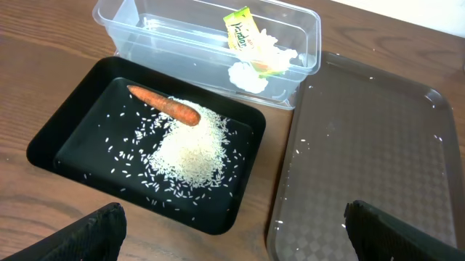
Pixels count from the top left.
- Compared to 32 cm, is the black tray located at x=68, y=151 wider? (Y/N)
- N
- Can u tell how long the black tray located at x=68, y=151 is
(in cm)
- roughly 27.5 cm
- Give the depth of the black tray located at x=68, y=151 relative to the camera. (in cm)
- roughly 32.8 cm
